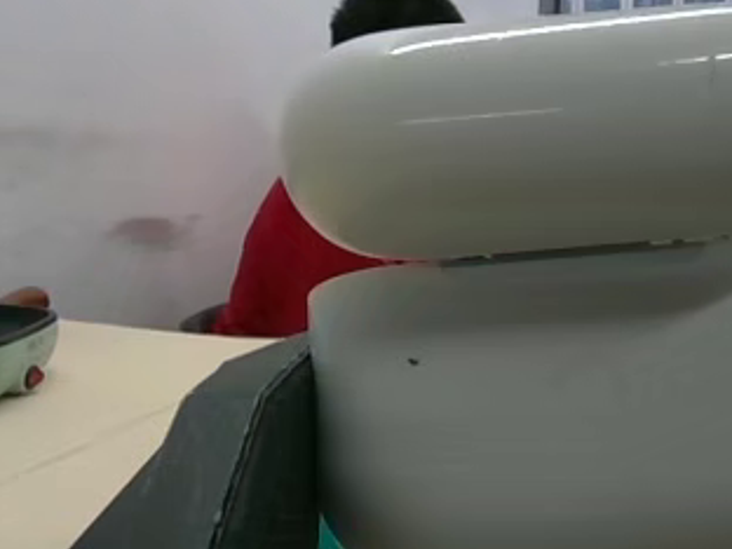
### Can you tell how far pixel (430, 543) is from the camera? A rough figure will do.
84 mm

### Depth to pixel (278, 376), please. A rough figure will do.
88 mm

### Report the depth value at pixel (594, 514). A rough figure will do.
80 mm

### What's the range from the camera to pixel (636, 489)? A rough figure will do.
80 mm

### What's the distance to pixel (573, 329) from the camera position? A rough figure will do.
85 mm

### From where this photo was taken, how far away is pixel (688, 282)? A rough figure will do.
83 mm

